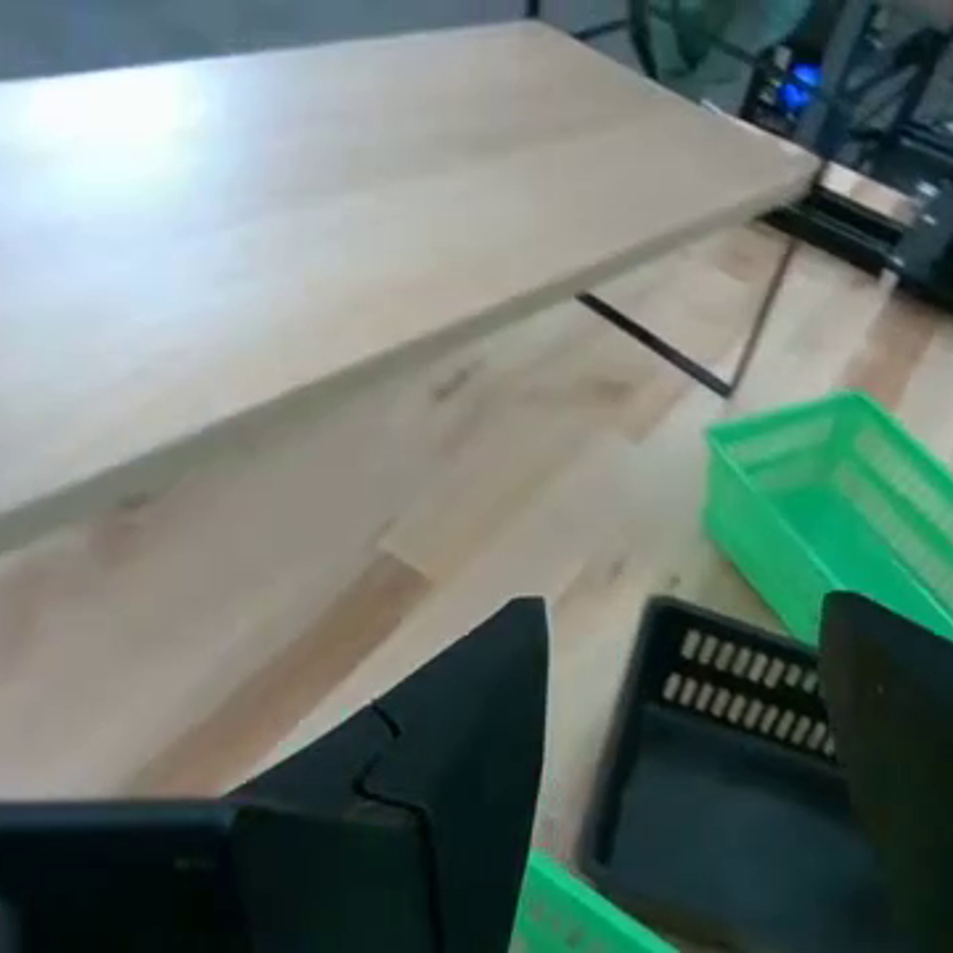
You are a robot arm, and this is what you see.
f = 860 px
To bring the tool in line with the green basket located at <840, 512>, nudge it right.
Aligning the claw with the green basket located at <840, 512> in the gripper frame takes 119 millimeters to the right and 120 millimeters down.
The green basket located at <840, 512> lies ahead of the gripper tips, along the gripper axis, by 344 millimeters.
